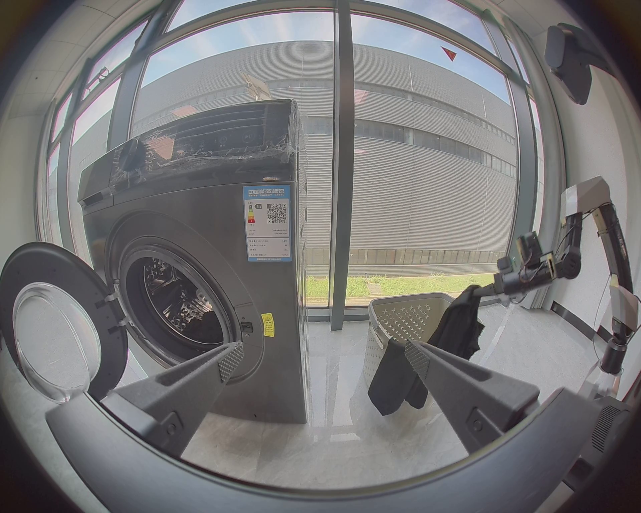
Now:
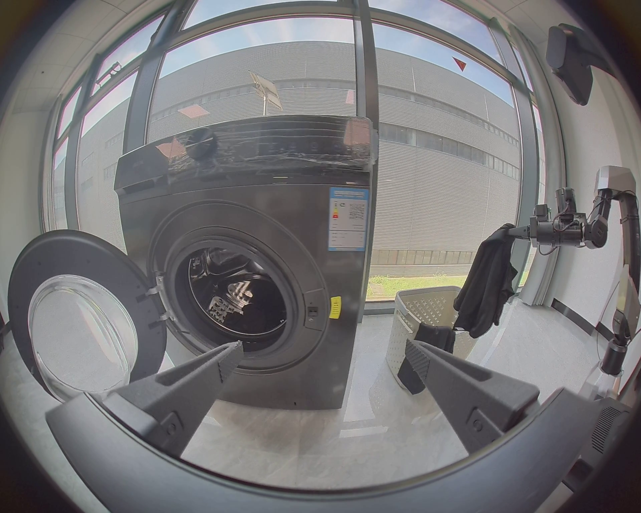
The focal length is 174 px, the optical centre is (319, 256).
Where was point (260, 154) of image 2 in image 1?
[174, 158]
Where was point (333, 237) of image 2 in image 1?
[252, 246]
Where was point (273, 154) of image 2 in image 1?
[185, 157]
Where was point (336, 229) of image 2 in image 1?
[254, 236]
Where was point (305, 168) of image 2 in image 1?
[215, 168]
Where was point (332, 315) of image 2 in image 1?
[266, 332]
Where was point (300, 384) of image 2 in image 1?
[255, 398]
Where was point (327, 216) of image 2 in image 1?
[243, 221]
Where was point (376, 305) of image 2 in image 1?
[359, 310]
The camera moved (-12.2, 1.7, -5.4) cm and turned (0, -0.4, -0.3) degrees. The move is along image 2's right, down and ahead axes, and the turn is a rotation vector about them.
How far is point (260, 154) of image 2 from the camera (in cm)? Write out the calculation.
In image 1: (174, 158)
Lens distortion: too large to triangulate
Depth by eye ≈ 24.8 cm
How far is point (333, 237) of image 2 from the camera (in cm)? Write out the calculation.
In image 1: (252, 246)
Lens distortion: small
Without the rotation = (252, 246) rotated by (0, 0.4, 0.3) degrees = (253, 246)
Shift in x = 253 - 333 = -80 px
Pixels from centre = 253 - 319 = -66 px
Depth = (focal length * move right - pixels from centre * move ahead) / shift = (174 * (-12.2) - (-66) * (-5.4)) / (-80) = (-2122.8 - 356.4) / (-80) = -2479.2 / (-80) = 31.0 cm
